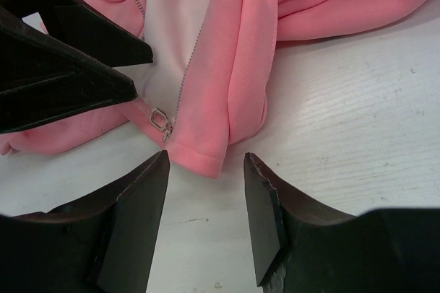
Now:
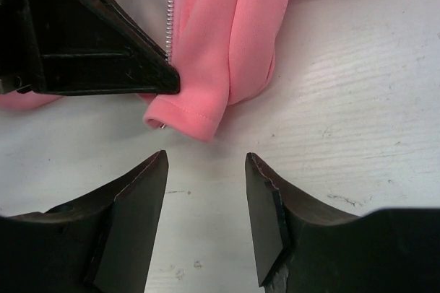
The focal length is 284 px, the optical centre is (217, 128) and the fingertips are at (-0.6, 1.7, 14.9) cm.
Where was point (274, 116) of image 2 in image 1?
[278, 147]
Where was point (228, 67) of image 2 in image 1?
[227, 110]
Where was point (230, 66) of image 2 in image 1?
[228, 109]
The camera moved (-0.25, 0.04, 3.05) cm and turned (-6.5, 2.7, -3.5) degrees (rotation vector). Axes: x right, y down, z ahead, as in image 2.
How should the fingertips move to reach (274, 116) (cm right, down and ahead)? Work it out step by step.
Same point in image 1: (278, 147)
Lens distortion: small, but the parallax is too slight for a reliable depth
Depth ≈ 19.4 cm
Right of the camera = (x - centre x) · depth / focal length = (274 - 217) · 19.4 / 284 = 3.9 cm
Down from the camera = (y - centre y) · depth / focal length = (116 - 128) · 19.4 / 284 = -0.8 cm
From the fingertips = (right, down, depth) - fingertips = (3.9, -0.8, 19.4) - (-0.6, 1.7, 14.9) = (4.5, -2.5, 4.5) cm
Between the fingers? no
